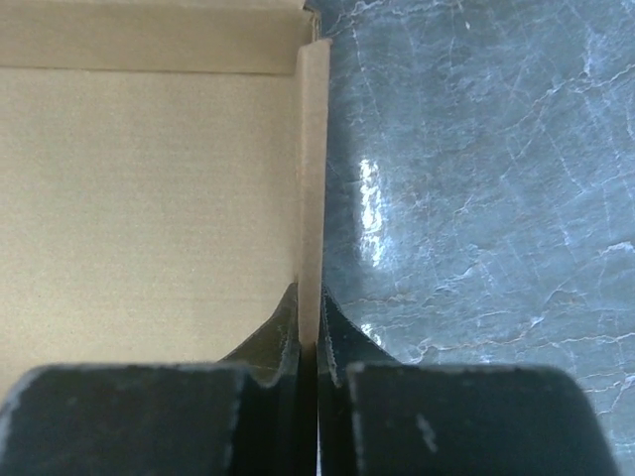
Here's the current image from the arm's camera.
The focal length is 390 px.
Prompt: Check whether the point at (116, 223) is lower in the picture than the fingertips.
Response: no

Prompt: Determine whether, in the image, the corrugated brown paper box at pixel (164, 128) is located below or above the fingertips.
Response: above

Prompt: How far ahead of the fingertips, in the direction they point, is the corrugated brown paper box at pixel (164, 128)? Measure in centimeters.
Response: 3.4

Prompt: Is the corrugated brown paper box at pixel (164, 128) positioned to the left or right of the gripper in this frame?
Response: left

